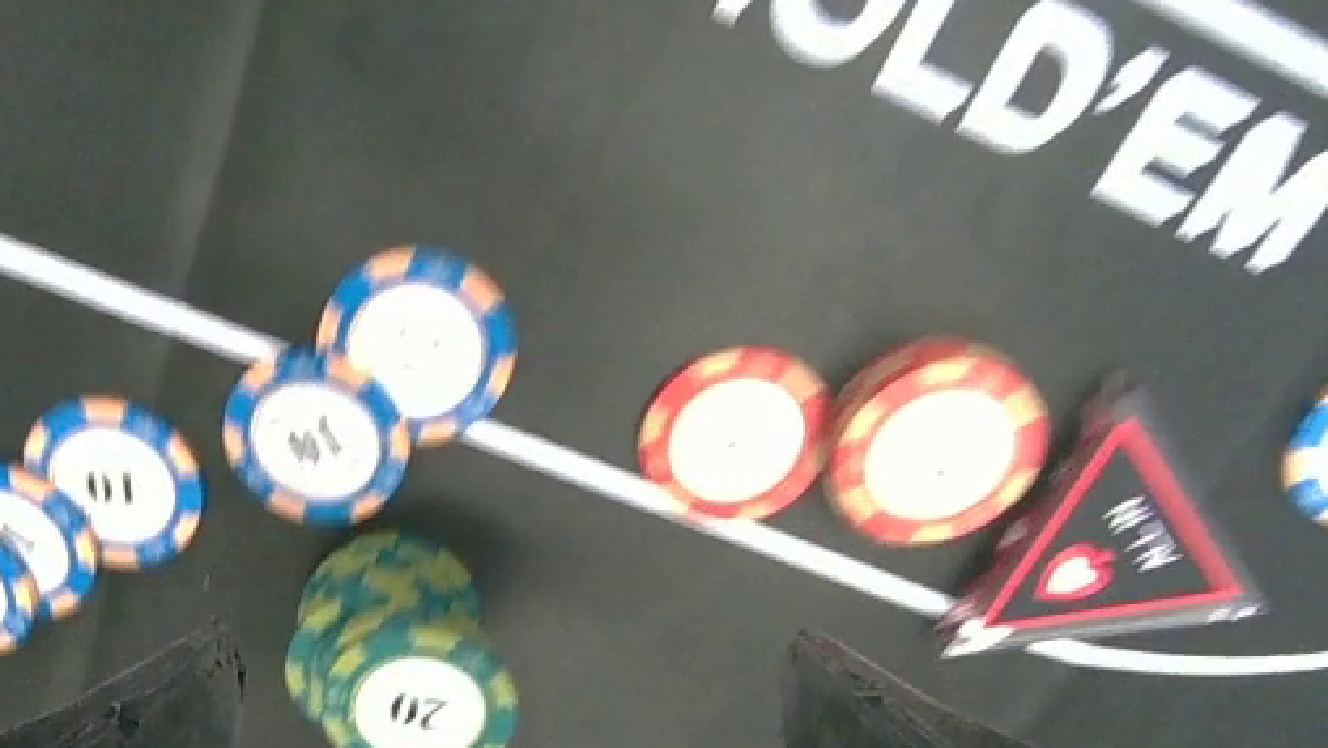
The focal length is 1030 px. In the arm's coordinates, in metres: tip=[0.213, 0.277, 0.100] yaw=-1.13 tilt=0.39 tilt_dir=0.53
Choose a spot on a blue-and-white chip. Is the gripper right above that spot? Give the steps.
Blue-and-white chip: pixel (419, 315)
Spot straight below the gripper: (523, 438)
Gap right in the image ≈ -0.021 m
Gap up in the image ≈ 0.028 m
Image right, in the arm's axes = (cos(yaw), sin(yaw)) = (cos(-1.13), sin(-1.13)) = (0.427, -0.904)
Image up, in the arm's axes = (-sin(yaw), cos(yaw)) = (0.904, 0.427)
Move = gap right × image right + gap up × image up = -0.021 × (0.427, -0.904) + 0.028 × (0.904, 0.427) = (0.016, 0.031) m
Target = tip + move = (0.213, 0.277) + (0.016, 0.031) = (0.229, 0.308) m
Distance to move = √(0.016² + 0.031²) = 0.035 m
Lined up (within 0.02 m)? 0.035 ≥ 0.02, so no
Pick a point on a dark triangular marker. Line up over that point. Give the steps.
Dark triangular marker: pixel (1117, 550)
Spot straight below the gripper: (523, 438)
Gap right in the image ≈ 0.132 m
Gap up in the image ≈ -0.022 m
Image right, in the arm's axes = (cos(yaw), sin(yaw)) = (cos(-1.13), sin(-1.13)) = (0.427, -0.904)
Image up, in the arm's axes = (-sin(yaw), cos(yaw)) = (0.904, 0.427)
Move = gap right × image right + gap up × image up = 0.132 × (0.427, -0.904) + (-0.022) × (0.904, 0.427) = (0.036, -0.129) m
Target = tip + move = (0.213, 0.277) + (0.036, -0.129) = (0.249, 0.148) m
Distance to move = √(0.036² + (-0.129)²) = 0.134 m
Already lined up (within 0.02 m)? 0.134 ≥ 0.02, so no
